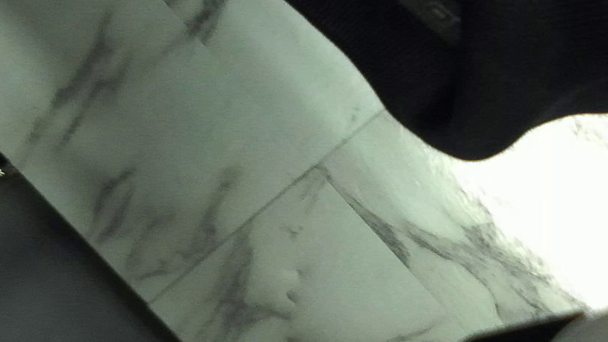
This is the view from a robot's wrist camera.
camera to pixel (186, 208) distance pls
(in mm) A rough figure will do. Just the number.
491

Would you say pixel (120, 22) is behind pixel (157, 317), depth-wise, from the camera's view?
Nope

please estimate depth for pixel (143, 86)
(in mm) A rough figure will do. Just the number.
468

how far between pixel (157, 317) and pixel (45, 321)
(in mm) A rough figure will do. Just the number.
64

From this vantage point, how far off is pixel (509, 278)? (in mm) A rough figure will do. Just the number.
436

Checking: how far is pixel (120, 22) from pixel (509, 278)? (in mm) A rough figure will do. Just the number.
256

